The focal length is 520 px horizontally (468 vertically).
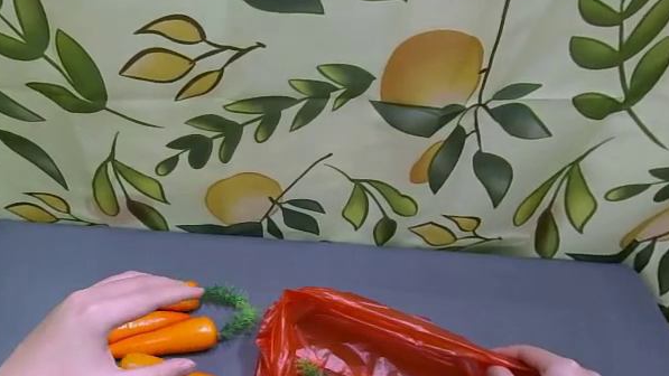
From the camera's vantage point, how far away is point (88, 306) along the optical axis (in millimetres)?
357

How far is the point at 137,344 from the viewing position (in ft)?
1.890

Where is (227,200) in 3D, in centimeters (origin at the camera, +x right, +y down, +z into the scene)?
(-15.3, 1.9, 73.2)

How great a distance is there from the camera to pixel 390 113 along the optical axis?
2.049 ft

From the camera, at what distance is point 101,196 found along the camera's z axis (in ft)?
2.307

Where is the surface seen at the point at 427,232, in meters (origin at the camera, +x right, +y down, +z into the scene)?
(0.138, 0.077, 0.821)

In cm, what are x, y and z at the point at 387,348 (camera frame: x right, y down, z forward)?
(6.7, 22.5, 65.6)

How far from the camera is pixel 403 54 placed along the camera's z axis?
0.568m

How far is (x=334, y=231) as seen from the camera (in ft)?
2.640

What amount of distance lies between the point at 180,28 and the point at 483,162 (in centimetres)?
41.5

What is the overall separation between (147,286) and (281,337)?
209 millimetres

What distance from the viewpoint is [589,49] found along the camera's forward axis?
0.604 m

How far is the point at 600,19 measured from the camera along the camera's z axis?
0.577 m

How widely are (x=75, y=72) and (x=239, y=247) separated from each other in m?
0.386

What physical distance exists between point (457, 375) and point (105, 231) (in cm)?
55.2

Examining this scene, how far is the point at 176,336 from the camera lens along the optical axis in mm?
584
